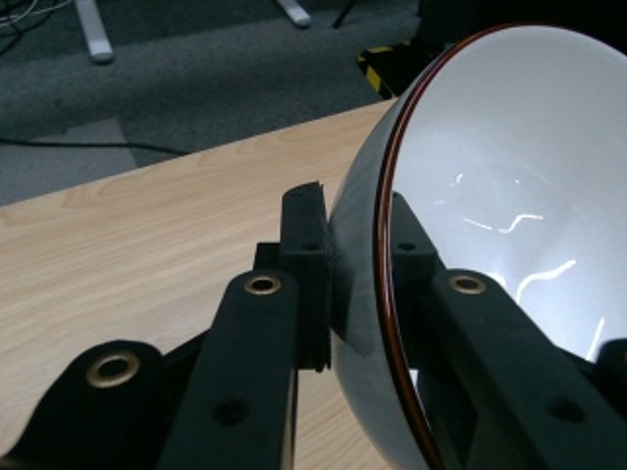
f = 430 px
Where in the image do you see a white bowl, and how far from the camera (in millimeters)? If something is missing from the image, reply "unknown". (545, 226), 173 mm
What is the distance between the camera and the surface at (453, 361) (millimeters)? 67
